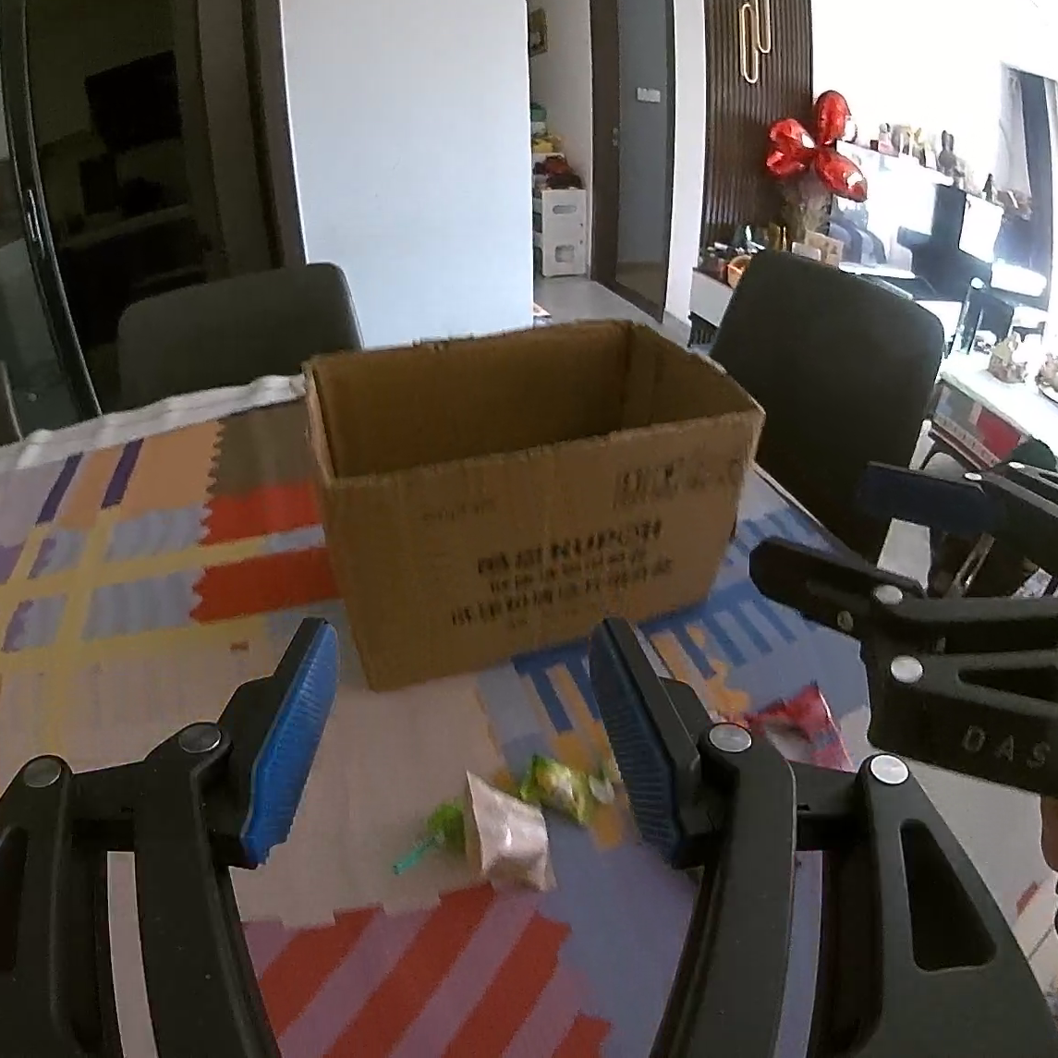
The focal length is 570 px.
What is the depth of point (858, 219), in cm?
247.7
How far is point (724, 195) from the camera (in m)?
2.180
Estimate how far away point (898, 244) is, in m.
2.645
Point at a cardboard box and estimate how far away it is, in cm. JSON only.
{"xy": [518, 488], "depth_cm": 25.3}
